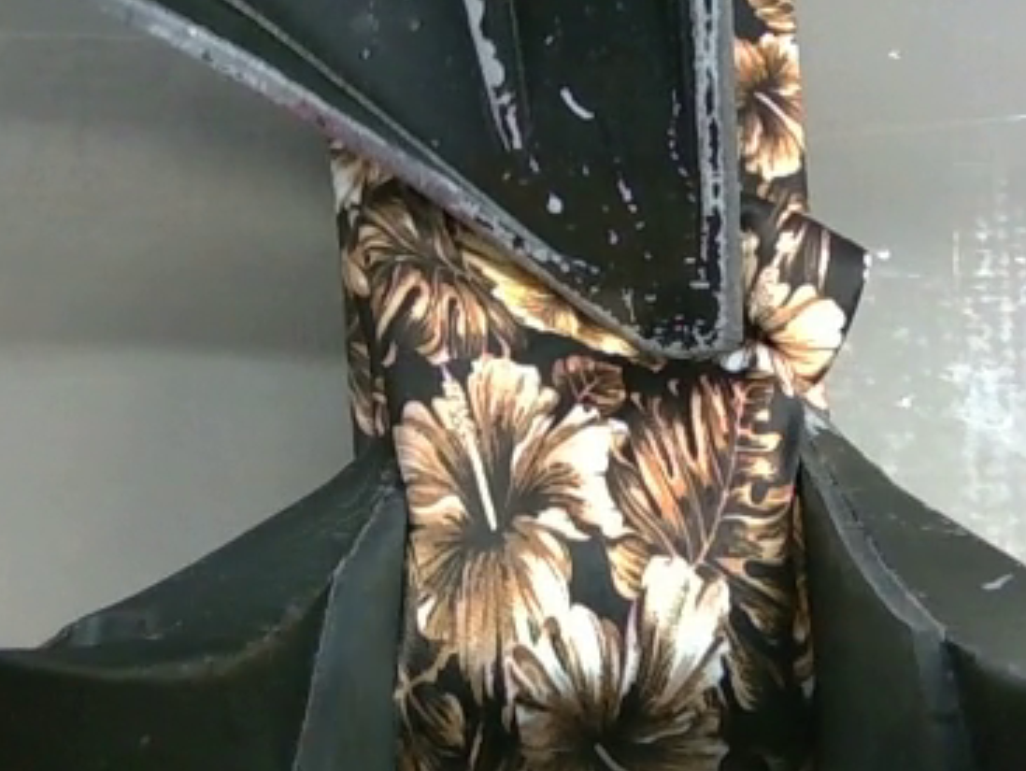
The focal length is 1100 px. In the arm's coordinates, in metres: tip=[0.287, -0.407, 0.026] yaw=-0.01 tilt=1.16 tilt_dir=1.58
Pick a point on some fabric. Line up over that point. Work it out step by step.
Fabric: at (604, 632)
Going straight down, the gripper lands at: (615, 425)
Gap right in the image ≈ 0.001 m
Gap up in the image ≈ -0.026 m
Image right, in the arm's axes = (cos(yaw), sin(yaw)) = (cos(-0.01), sin(-0.01)) = (1.000, -0.010)
Image up, in the arm's axes = (-sin(yaw), cos(yaw)) = (0.010, 1.000)
Move = gap right * image right + gap up * image up = 0.001 * (1.000, -0.010) + (-0.026) * (0.010, 1.000) = (0.001, -0.026) m
New position = tip + move = (0.287, -0.407) + (0.001, -0.026) = (0.288, -0.433) m
Distance to move = sqrt(0.001^2 + (-0.026)^2) = 0.026 m
Lined up to begin with (within 0.02 m)? 0.026 >= 0.02, so no
